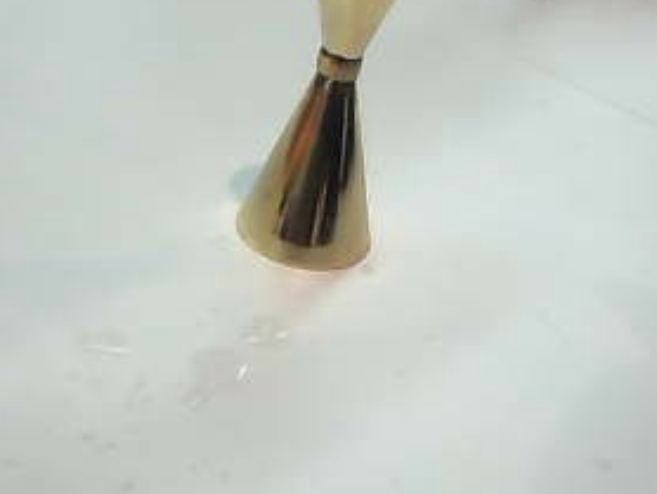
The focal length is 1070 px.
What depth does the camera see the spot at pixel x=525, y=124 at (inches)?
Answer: 20.6 inches.
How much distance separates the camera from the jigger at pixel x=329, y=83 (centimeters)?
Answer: 37.3 centimeters.
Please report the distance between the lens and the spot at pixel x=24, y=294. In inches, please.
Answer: 13.5 inches.
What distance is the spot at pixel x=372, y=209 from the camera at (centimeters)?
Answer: 42.8 centimeters.
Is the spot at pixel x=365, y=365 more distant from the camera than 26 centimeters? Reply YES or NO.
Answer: YES.
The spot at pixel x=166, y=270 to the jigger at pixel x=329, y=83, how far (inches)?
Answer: 3.4 inches.
